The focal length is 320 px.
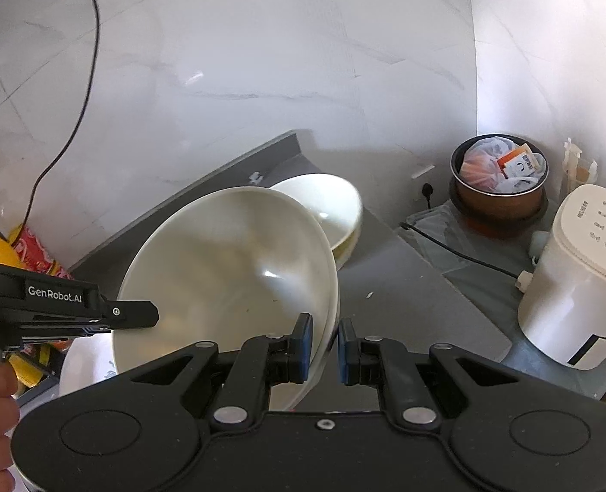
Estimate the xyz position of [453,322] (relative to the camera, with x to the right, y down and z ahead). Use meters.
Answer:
(0.155, 0.080, 0.300)

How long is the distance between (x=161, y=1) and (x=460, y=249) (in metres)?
0.73

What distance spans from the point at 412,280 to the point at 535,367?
13.69 inches

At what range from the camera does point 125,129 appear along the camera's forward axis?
1.451 ft

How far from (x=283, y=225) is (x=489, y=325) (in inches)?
9.63

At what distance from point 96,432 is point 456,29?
86.9cm

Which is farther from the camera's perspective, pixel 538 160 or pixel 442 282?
pixel 538 160

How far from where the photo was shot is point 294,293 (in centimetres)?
19.5

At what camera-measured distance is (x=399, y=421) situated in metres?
0.05

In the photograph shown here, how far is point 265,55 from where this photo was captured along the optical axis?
1.553 ft

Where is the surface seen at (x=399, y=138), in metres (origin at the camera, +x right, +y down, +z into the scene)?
(0.228, -0.257, 0.711)

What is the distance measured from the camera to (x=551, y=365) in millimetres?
408

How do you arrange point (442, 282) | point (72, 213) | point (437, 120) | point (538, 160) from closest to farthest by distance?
point (442, 282), point (72, 213), point (538, 160), point (437, 120)

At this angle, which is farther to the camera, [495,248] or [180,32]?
[495,248]

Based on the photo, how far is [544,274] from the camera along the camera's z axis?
14.63 inches

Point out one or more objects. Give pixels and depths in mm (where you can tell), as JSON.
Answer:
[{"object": "brown pot", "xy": [500, 189], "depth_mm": 551}, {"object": "white rice cooker", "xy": [593, 280], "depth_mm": 275}, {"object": "black cable", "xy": [84, 106]}]

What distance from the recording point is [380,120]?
65.7cm

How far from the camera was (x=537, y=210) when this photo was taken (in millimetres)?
563
